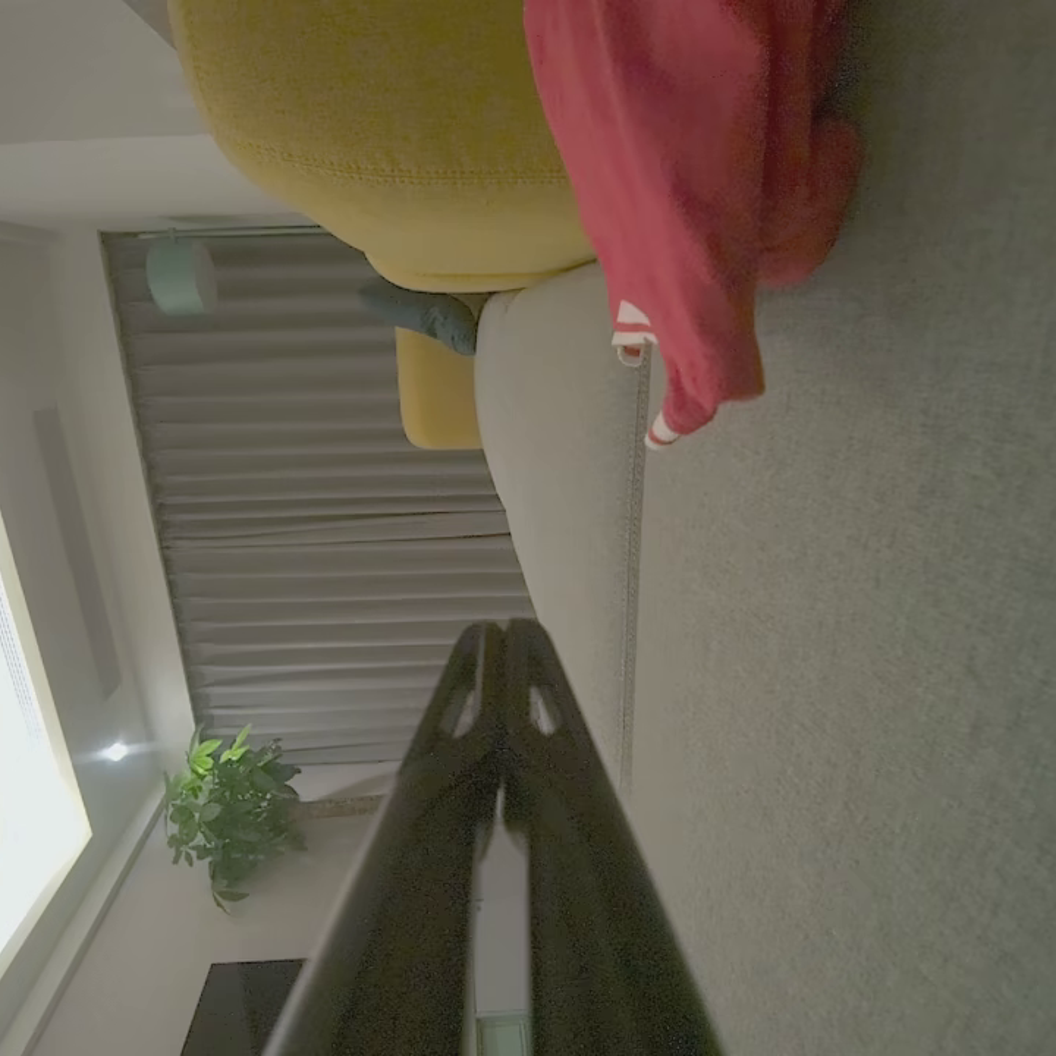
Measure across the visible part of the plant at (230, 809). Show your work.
Real span ≈ 69.8 cm
Edges: (174, 857), (285, 764)
Apparent span = sqrt((285 - 174)^2 + (857 - 764)^2) = 145 px
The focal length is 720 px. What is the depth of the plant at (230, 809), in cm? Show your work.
Distance = focal length * real span / apparent span = 720 * 69.8 / 145 = 346.6 cm
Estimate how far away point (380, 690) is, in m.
4.35
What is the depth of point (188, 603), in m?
4.13
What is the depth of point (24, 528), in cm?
323.5
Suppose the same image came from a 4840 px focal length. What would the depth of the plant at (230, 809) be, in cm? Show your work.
Distance = focal length * real span / apparent span = 4840 * 69.8 / 145 = 2329.9 cm
